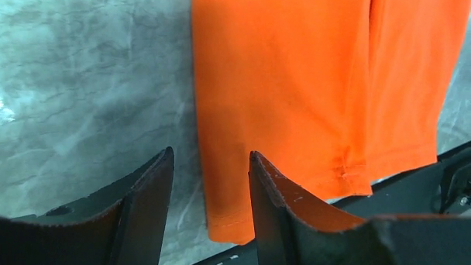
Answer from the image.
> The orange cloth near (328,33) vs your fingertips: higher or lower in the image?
higher
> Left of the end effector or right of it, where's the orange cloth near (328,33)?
right
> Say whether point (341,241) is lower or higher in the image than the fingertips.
lower
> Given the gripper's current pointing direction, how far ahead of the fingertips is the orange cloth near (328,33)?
~6.8 centimetres
